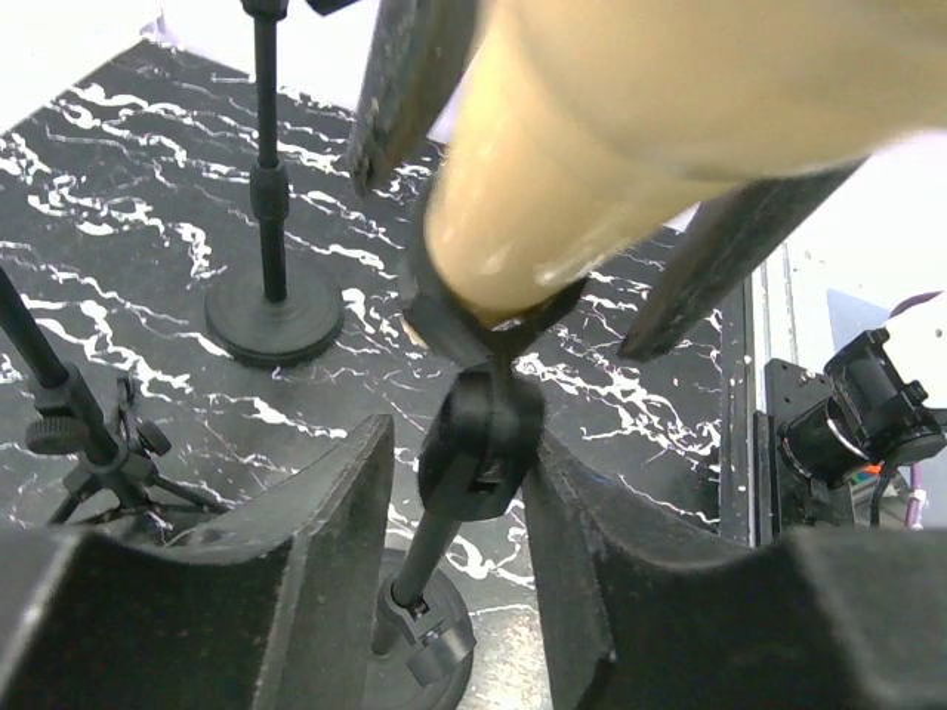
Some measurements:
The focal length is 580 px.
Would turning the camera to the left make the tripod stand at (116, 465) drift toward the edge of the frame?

no

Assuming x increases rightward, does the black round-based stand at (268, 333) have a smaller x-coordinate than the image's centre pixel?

yes

